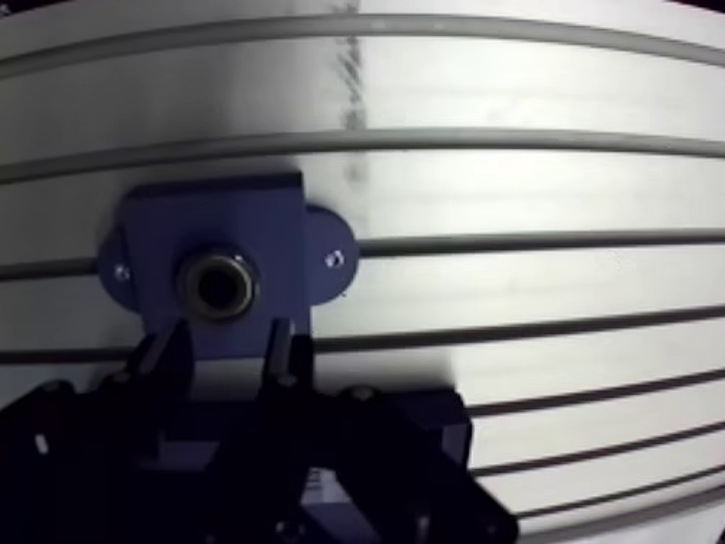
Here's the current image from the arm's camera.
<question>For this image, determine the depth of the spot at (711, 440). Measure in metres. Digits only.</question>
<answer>0.344</answer>
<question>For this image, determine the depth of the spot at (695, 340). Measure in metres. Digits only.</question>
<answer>0.301</answer>
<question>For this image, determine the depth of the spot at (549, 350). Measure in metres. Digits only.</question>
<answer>0.289</answer>
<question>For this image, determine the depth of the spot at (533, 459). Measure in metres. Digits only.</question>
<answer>0.324</answer>
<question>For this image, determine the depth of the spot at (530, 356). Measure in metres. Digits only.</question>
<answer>0.288</answer>
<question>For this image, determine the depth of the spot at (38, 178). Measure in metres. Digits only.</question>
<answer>0.222</answer>
